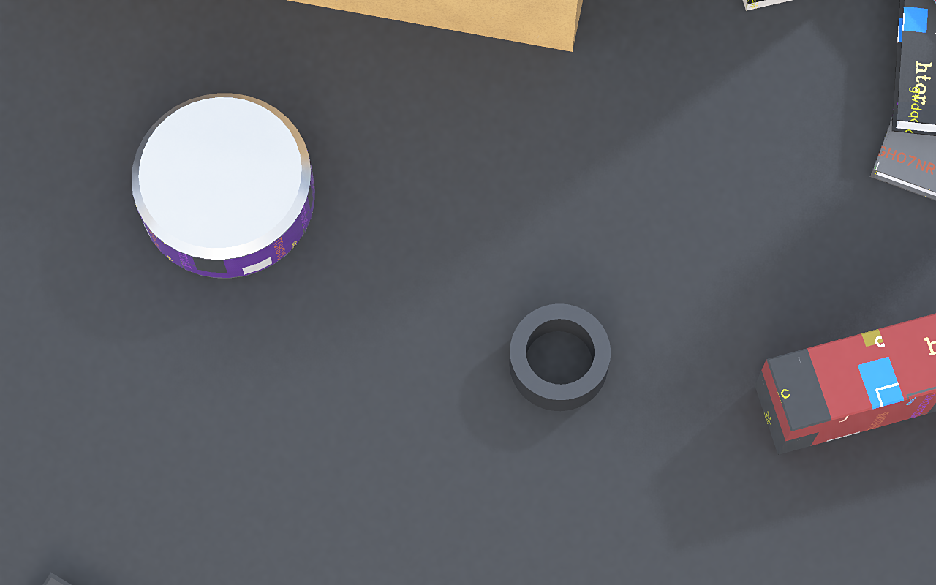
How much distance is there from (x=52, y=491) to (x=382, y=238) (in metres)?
0.197

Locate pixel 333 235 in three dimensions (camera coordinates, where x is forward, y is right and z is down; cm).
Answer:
(99.8, -6.5, -2.7)

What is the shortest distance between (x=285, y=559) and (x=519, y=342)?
0.147 metres

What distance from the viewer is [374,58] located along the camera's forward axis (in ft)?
3.376

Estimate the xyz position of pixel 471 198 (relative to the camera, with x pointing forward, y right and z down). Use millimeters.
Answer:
(1004, 2, -46)

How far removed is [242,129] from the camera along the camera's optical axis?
3.211ft

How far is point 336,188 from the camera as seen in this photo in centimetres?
100.6

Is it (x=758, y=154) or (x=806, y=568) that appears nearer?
(x=806, y=568)

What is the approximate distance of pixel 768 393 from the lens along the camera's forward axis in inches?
37.24

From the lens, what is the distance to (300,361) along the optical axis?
3.209 ft

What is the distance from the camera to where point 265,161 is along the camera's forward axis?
97.3 cm

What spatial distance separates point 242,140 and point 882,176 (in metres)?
0.311

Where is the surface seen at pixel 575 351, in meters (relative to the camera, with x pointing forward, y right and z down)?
(0.979, 0.051, 0.028)

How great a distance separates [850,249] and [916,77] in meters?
0.090

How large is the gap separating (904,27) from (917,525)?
24.4 cm

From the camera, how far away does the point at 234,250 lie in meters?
0.960

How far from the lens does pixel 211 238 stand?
3.153 feet

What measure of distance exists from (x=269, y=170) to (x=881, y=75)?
12.14 inches

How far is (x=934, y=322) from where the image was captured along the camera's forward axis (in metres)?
0.937
